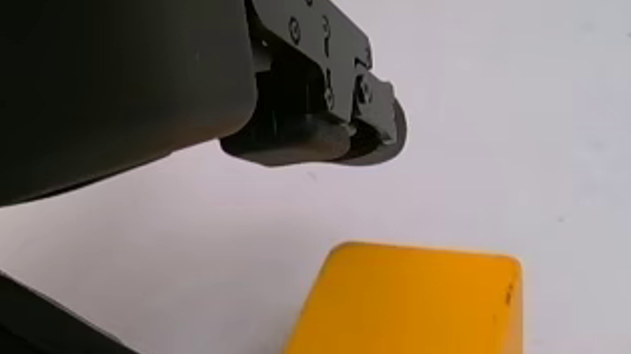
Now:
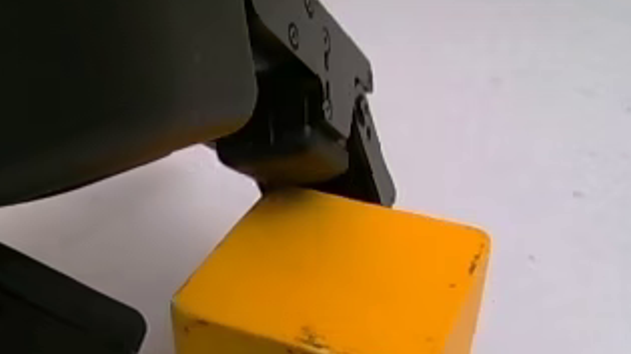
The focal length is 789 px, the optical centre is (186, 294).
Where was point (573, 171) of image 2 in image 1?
[588, 120]
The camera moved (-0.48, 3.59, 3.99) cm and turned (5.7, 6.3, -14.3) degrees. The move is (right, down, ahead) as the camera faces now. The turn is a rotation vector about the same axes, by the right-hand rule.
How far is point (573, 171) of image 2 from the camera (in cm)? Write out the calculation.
Match in image 1: (588, 120)
Lens distortion: small
Without the rotation = (588, 120) rotated by (-5.7, -6.3, 14.3) degrees = (500, 294)
Disparity in y = 294 - 171 = 123 px
Pixels from centre = 294 - 294 = 0 px
Depth = (focal length * move down - pixels from centre * move ahead) / disparity = (789 * 3.59 - 0 * 3.99) / 123 = (2832.51 - 0) / 123 = 2832.51 / 123 = 23.0 cm
